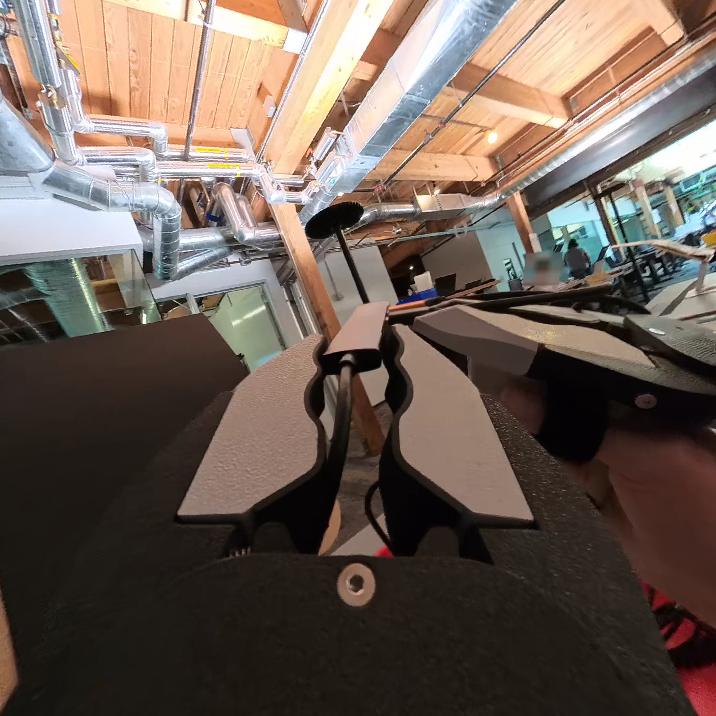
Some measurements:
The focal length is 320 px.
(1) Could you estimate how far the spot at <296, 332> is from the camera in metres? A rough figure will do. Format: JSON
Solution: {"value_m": 4.5}
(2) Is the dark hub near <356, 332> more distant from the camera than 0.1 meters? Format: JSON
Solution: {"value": true}
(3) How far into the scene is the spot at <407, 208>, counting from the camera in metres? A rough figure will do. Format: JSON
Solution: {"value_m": 4.7}
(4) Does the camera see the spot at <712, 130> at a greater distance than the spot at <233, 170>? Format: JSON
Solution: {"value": true}
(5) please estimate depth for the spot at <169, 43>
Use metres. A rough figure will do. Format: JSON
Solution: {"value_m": 2.2}
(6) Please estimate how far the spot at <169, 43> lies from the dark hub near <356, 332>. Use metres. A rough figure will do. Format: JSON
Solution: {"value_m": 3.2}
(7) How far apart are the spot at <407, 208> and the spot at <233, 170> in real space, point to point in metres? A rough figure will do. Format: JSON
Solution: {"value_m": 2.7}
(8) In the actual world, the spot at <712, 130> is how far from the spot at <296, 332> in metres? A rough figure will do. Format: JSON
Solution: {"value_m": 6.5}
